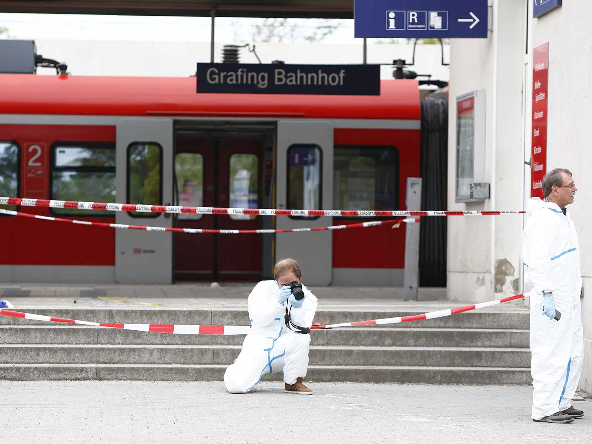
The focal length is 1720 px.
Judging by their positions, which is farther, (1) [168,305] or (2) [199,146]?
(2) [199,146]

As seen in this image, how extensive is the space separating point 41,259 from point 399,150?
533 centimetres

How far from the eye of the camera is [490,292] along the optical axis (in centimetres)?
1892

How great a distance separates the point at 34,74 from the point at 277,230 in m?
5.94

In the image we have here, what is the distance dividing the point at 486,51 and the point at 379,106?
5.34 metres

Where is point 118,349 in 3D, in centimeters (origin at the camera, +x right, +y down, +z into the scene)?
(-157, 113, 1521)

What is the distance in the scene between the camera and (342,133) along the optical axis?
80.7ft

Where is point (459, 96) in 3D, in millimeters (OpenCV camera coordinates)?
(1962, -1500, 20625)

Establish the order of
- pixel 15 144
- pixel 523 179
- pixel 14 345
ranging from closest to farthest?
pixel 14 345 → pixel 523 179 → pixel 15 144

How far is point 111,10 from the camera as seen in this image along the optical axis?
21.6 metres

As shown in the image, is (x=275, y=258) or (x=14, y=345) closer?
(x=14, y=345)

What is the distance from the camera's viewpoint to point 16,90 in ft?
78.9

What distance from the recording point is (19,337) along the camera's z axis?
15.5 meters

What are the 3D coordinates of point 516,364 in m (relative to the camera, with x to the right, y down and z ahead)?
(2.03, 1.31, 15.75)

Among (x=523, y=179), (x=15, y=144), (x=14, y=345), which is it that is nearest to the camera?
(x=14, y=345)

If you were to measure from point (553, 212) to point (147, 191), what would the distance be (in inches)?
501

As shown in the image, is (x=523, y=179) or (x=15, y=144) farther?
(x=15, y=144)

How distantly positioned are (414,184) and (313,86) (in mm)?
1851

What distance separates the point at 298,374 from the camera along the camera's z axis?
13.9 meters

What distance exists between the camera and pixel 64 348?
1519cm

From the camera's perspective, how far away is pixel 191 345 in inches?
621

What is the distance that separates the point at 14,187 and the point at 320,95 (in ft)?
15.4

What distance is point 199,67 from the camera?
20.5 metres
